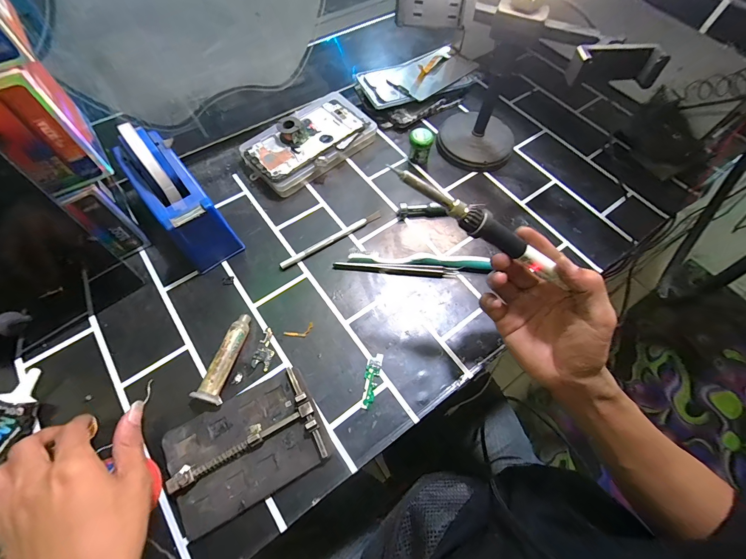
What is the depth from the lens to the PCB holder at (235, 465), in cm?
29.2
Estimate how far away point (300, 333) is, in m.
0.345
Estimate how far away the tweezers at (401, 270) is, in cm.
38.0
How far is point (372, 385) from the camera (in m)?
0.325
